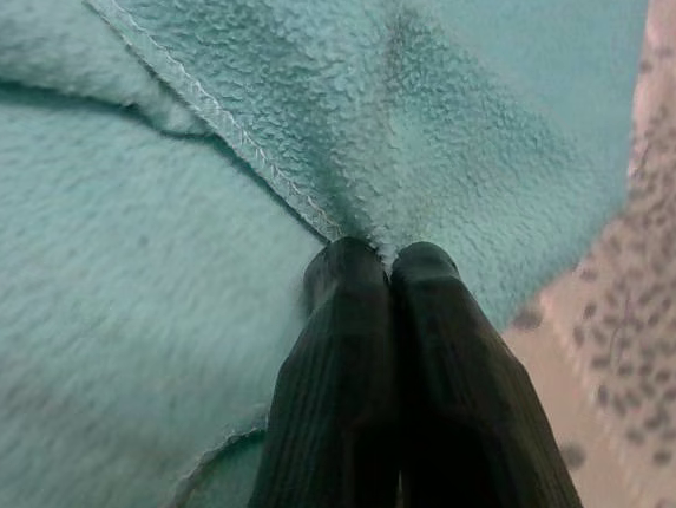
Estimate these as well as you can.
Prompt: What's the z-distance of the surface at [380, 303] from the camera?
a. 15.9 cm
b. 7.3 cm
Response: b. 7.3 cm

Prompt: Say the depth of the surface at [169, 110].
a. 4.6 cm
b. 8.7 cm
c. 2.5 cm
d. 16.3 cm
Response: b. 8.7 cm

Prompt: What is the true 3D distance from the surface at [130, 496] to the surface at [674, 307]?
a. 19.3 cm
b. 4.9 cm
c. 7.7 cm
d. 12.2 cm
Response: d. 12.2 cm

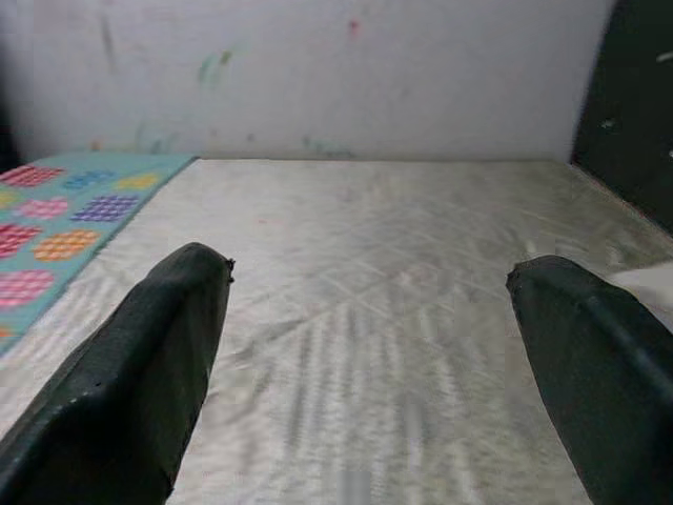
Prompt: What's the z-distance of the surface at [351, 258] from the camera?
a. 170.0 cm
b. 89.0 cm
Response: b. 89.0 cm

Prompt: Say the depth of the surface at [162, 149].
a. 143.4 cm
b. 77.4 cm
c. 265.4 cm
Response: a. 143.4 cm

Prompt: What is the true 3D distance from the surface at [476, 207] to the surface at [162, 149]?
a. 704.2 cm
b. 102.1 cm
c. 194.4 cm
d. 370.0 cm
Response: b. 102.1 cm

